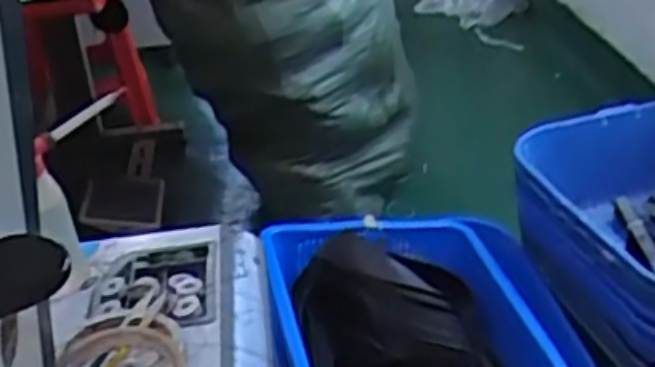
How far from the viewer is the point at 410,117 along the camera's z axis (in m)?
2.33

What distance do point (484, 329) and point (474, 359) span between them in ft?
0.20

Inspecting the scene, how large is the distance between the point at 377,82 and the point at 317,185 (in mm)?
270

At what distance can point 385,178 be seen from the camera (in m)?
2.20

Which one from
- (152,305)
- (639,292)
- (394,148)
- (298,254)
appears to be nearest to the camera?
(152,305)

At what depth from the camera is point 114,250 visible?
79.3 centimetres

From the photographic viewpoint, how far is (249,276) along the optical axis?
769mm

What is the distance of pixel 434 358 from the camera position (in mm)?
1403

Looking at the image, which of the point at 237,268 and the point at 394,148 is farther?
the point at 394,148

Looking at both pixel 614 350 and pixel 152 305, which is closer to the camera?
pixel 152 305

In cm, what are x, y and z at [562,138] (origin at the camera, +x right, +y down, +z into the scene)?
(44.2, -8.4, 174.3)

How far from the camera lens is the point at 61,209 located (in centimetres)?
73.1

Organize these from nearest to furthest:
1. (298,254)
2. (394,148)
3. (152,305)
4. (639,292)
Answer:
(152,305) → (639,292) → (298,254) → (394,148)

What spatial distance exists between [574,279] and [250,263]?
95.2 centimetres

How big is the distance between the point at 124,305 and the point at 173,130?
192.0 cm

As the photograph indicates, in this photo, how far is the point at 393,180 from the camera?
86.82 inches

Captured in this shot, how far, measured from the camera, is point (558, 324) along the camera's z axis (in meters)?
1.55

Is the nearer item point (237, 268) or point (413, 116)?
point (237, 268)

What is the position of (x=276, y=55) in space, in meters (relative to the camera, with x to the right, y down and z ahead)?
(-0.104, -0.259, 1.859)

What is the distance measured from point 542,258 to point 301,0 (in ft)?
2.30

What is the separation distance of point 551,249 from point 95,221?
104.1 centimetres

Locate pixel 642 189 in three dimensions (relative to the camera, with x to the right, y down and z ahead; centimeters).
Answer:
(59.1, 1.2, 174.4)

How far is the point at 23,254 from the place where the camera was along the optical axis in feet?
1.39
